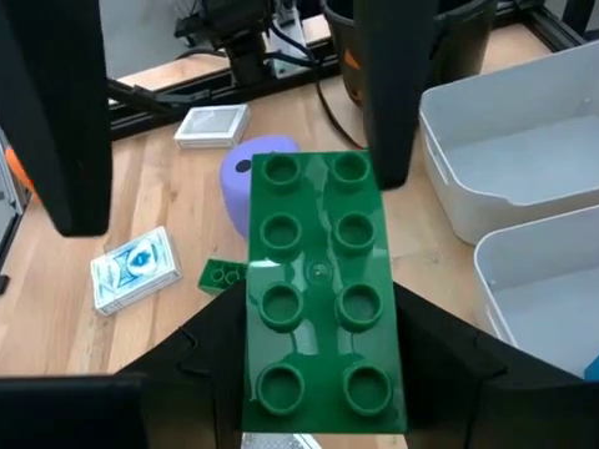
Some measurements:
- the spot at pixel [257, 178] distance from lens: 10 centimeters.
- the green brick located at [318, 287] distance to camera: 9 centimeters.
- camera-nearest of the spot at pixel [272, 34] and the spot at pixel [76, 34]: The spot at pixel [76, 34].
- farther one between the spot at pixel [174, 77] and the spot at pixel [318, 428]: The spot at pixel [174, 77].
